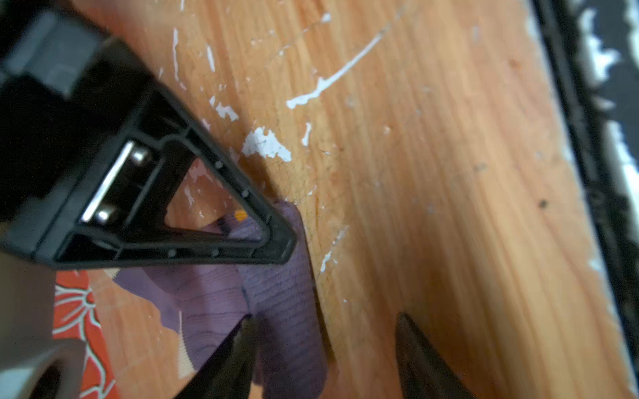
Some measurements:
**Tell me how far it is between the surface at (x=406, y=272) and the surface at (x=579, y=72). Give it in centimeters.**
About 7.5 cm, straight-line.

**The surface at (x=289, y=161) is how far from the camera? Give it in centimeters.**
11.8 cm.

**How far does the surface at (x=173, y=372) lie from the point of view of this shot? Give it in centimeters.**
The surface at (x=173, y=372) sits about 27.7 cm away.

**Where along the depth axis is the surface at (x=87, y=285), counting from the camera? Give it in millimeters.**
505 mm, roughly.

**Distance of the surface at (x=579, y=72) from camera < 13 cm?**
yes

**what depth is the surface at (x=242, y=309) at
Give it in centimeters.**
Roughly 14.9 cm.

